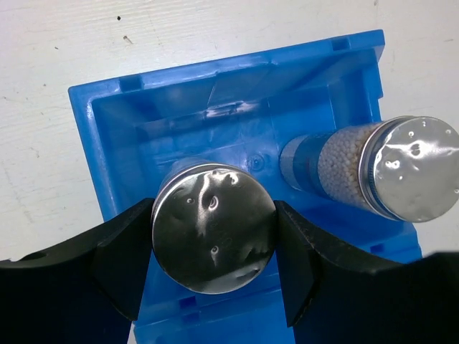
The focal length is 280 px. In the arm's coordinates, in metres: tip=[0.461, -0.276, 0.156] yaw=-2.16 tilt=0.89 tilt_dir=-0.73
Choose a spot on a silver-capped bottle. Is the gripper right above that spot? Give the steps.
Silver-capped bottle: pixel (214, 228)
Going straight down, the gripper lands at: (213, 206)
Gap right in the image ~ -0.003 m
Gap up in the image ~ -0.007 m
Image right, in the arm's axes = (cos(yaw), sin(yaw)) = (cos(-2.16), sin(-2.16)) = (-0.556, -0.831)
Image up, in the arm's axes = (-sin(yaw), cos(yaw)) = (0.831, -0.556)
Move = gap right * image right + gap up * image up = -0.003 * (-0.556, -0.831) + (-0.007) * (0.831, -0.556) = (-0.004, 0.006) m
Goal = tip + move = (0.461, -0.276) + (-0.004, 0.006) = (0.457, -0.270) m
Length of the move = sqrt((-0.004)**2 + 0.006**2) = 0.007 m
Lined up (within 0.02 m)? 0.007 < 0.02, so yes
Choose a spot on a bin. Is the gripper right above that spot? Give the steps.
Bin: pixel (107, 129)
Going straight down, the gripper lands at: (213, 206)
Gap right in the image ~ -0.064 m
Gap up in the image ~ 0.046 m
Image right, in the arm's axes = (cos(yaw), sin(yaw)) = (cos(-2.16), sin(-2.16)) = (-0.556, -0.831)
Image up, in the arm's axes = (-sin(yaw), cos(yaw)) = (0.831, -0.556)
Move = gap right * image right + gap up * image up = -0.064 * (-0.556, -0.831) + 0.046 * (0.831, -0.556) = (0.074, 0.028) m
Goal = tip + move = (0.461, -0.276) + (0.074, 0.028) = (0.535, -0.248) m
Length of the move = sqrt(0.074**2 + 0.028**2) = 0.079 m
Lined up (within 0.02 m)? 0.079 >= 0.02, so no
